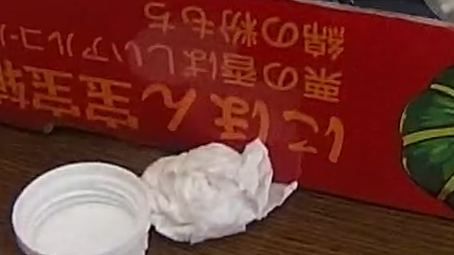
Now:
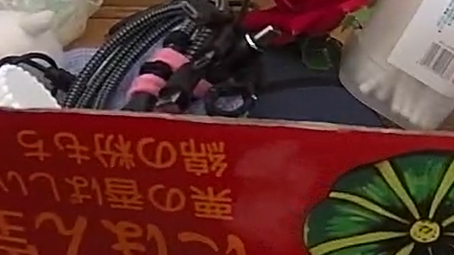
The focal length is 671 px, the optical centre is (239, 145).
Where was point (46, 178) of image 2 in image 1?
[164, 50]
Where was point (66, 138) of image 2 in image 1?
[194, 12]
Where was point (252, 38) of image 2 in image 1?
out of view
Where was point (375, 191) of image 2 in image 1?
out of view
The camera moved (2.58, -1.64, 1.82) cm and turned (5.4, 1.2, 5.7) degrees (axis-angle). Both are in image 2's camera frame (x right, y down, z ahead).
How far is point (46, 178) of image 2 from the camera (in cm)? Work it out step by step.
Same point in image 1: (164, 50)
Lens distortion: too large to triangulate
Estimated depth: about 18.3 cm
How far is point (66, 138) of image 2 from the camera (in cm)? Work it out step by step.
Same point in image 1: (194, 12)
Lens distortion: small
Without the rotation = (194, 12) rotated by (-5.4, -1.2, -5.7) degrees = (171, 82)
Parallax in x = 171 - 66 = 105 px
Pixels from centre = 171 - 239 = -68 px
Depth = (focal length * move right - pixels from centre * move ahead) / parallax = (671 * 2.58 - (-68) * 1.82) / 105 = (1731.18 - (-123.76)) / 105 = 1854.94 / 105 = 17.7 cm
